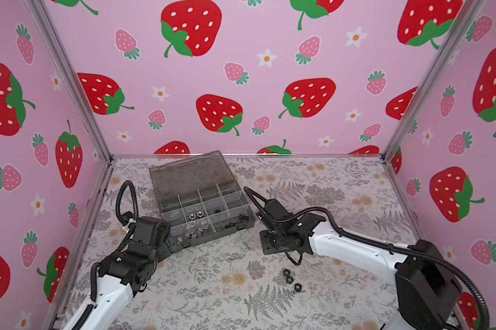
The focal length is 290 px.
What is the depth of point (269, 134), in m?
1.191
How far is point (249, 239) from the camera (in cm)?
99.2
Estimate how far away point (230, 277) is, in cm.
91.2
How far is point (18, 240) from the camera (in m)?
0.768
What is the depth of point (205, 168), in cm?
119.8
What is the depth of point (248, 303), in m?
0.859
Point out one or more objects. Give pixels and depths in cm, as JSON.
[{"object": "silver wing nut", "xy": [191, 235], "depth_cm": 98.2}, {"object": "clear plastic organizer box", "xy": [202, 200], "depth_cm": 102.2}]
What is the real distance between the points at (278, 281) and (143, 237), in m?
0.476
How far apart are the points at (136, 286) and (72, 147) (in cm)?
69.0
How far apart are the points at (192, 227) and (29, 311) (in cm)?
50.3
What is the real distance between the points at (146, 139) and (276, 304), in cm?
79.5
